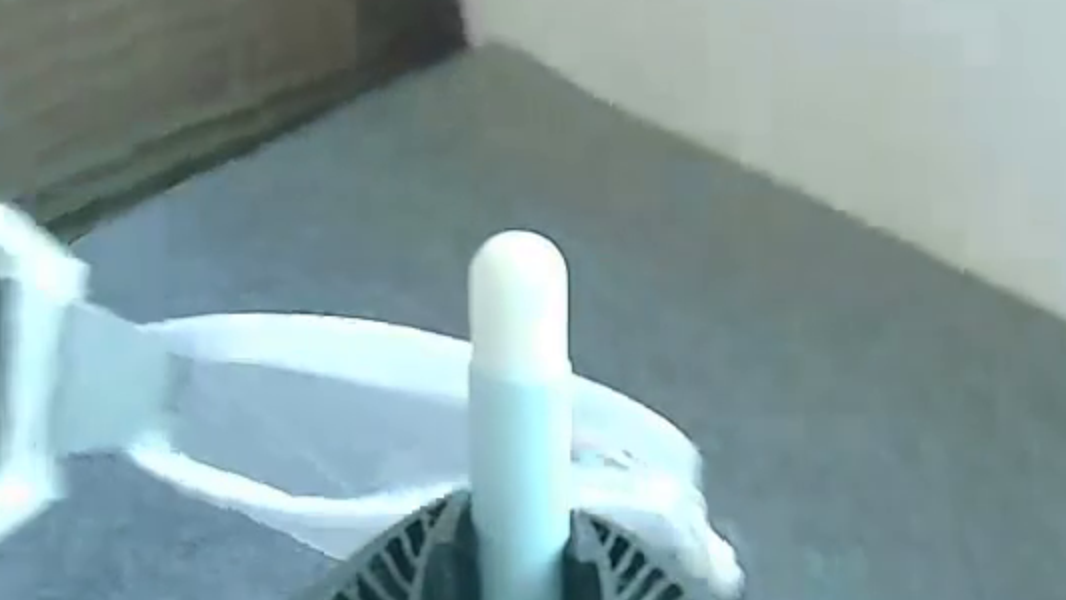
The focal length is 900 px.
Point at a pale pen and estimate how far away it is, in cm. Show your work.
Pixel: (519, 437)
Endpoints: (477, 533), (569, 533)
Size in pixels = 569 - 477 = 92 px
Physical size: about 1.3 cm
Distance = focal length * physical size / size in pixels = 900 * 1.3 / 92 = 12.7 cm
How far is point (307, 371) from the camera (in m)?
0.21
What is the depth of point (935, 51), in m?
0.44
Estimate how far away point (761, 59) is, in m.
0.52
